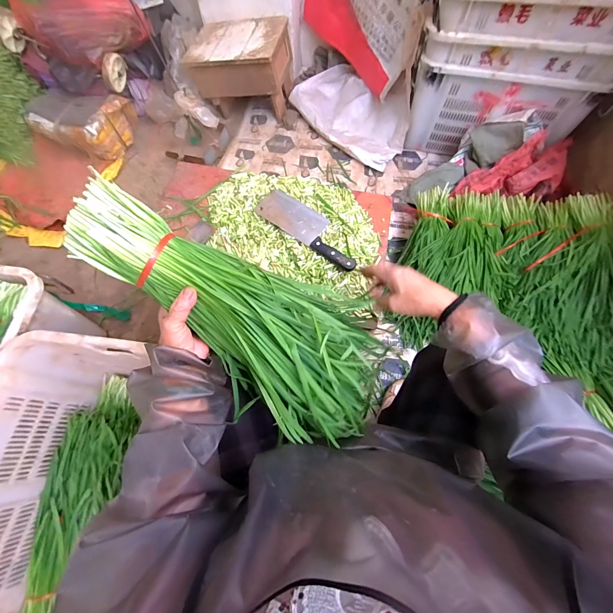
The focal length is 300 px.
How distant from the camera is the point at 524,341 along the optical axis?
14.88 inches

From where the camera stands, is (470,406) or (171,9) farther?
(171,9)

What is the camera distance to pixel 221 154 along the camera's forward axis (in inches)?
55.51

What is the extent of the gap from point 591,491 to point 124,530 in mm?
459

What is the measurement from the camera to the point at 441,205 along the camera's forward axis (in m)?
1.065

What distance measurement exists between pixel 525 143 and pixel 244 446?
1.397 metres

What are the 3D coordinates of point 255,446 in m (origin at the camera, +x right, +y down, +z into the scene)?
(-0.081, 0.224, 0.479)

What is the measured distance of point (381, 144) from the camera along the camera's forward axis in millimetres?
1476

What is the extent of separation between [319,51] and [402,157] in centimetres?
79.5

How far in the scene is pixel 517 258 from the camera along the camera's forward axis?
100.3 centimetres

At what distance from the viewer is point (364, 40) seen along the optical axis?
1.288 meters

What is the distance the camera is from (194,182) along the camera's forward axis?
2.712 feet

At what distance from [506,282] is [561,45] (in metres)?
0.820

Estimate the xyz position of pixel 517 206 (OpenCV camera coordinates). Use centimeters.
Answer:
(78.3, -37.1, 111.3)

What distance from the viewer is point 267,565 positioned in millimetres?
237

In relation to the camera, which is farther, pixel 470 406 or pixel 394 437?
pixel 394 437

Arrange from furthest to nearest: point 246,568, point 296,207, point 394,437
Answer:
1. point 296,207
2. point 394,437
3. point 246,568

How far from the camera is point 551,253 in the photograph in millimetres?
963

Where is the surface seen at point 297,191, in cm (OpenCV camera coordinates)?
(-2.2, -29.6, 77.0)

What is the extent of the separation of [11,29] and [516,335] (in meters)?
2.034

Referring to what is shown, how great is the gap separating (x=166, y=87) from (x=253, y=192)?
4.006ft

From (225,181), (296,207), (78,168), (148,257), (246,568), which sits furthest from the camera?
(78,168)

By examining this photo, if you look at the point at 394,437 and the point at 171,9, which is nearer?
the point at 394,437
